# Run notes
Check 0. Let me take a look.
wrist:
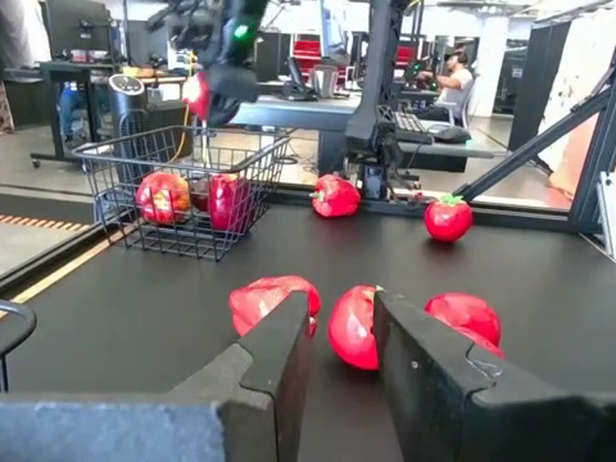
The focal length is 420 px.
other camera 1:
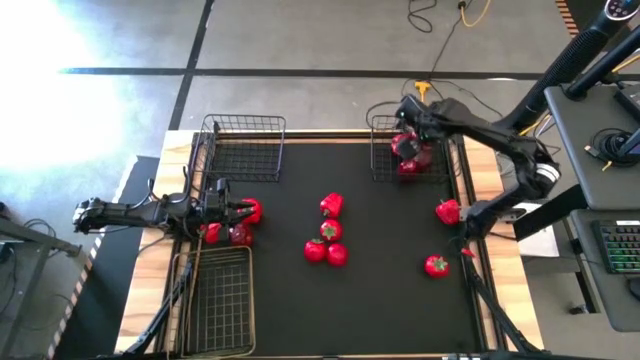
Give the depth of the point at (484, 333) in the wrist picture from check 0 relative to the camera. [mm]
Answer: Approximately 339 millimeters.
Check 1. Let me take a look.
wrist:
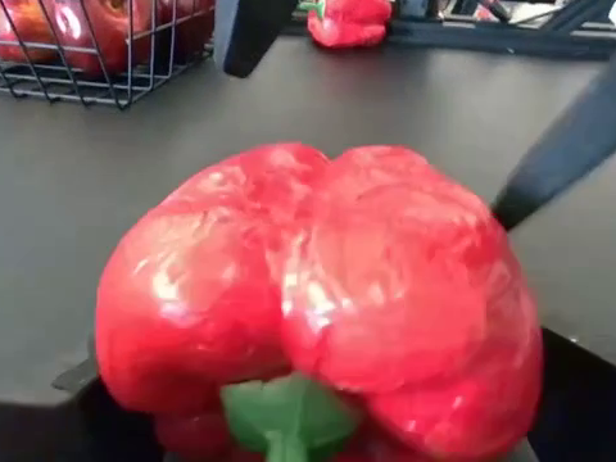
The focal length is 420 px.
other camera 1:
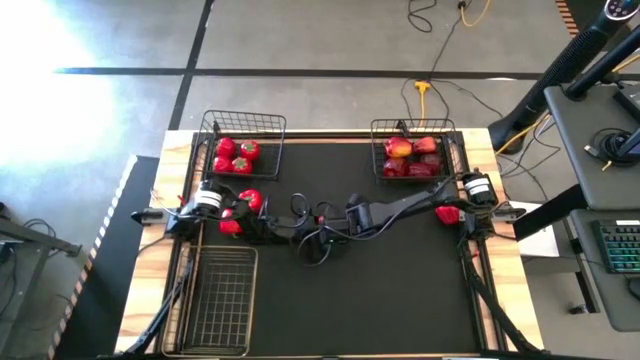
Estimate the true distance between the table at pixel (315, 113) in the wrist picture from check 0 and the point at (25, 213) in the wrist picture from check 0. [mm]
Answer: Approximately 2894 millimeters.
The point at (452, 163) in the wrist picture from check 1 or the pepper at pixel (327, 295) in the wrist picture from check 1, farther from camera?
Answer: The point at (452, 163) in the wrist picture from check 1.
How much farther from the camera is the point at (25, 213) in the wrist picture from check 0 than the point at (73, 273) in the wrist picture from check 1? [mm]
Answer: 2881 millimeters.
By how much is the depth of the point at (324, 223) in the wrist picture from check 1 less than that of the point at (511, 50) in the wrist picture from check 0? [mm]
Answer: 3929 millimeters.
